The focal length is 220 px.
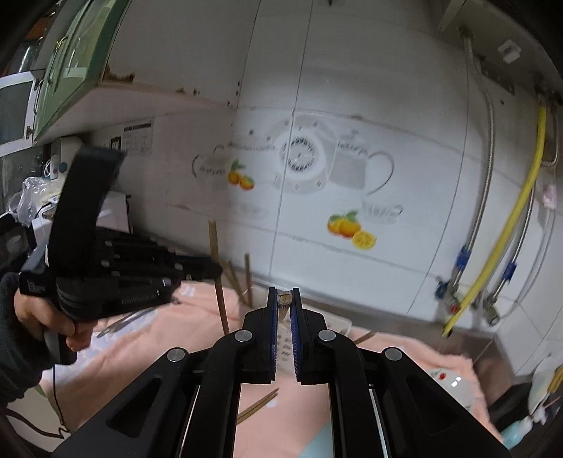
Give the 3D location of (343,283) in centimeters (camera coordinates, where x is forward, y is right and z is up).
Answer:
(43.5, 13.1, -9.1)

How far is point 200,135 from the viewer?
1.408ft

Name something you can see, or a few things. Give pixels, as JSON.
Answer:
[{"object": "white plate", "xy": [454, 386]}]

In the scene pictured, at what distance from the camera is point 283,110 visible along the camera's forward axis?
357 millimetres

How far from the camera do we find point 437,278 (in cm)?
35.6

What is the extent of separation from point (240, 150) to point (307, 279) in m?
0.307

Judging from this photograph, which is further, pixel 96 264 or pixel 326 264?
pixel 326 264

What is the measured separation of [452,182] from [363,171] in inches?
6.93

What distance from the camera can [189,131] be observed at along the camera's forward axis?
1.428 feet

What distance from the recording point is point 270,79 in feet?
1.116

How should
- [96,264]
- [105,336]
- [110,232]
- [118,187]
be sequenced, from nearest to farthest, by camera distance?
[96,264] → [110,232] → [105,336] → [118,187]

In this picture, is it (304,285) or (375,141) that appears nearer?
(375,141)

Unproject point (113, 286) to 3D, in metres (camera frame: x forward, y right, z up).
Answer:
(0.103, -0.105, -0.029)

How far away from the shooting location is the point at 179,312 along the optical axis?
468mm

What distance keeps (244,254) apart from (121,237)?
0.338 meters

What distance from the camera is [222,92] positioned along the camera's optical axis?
1.056 ft

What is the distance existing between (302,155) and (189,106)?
26.1cm

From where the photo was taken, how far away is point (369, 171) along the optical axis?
34.5cm
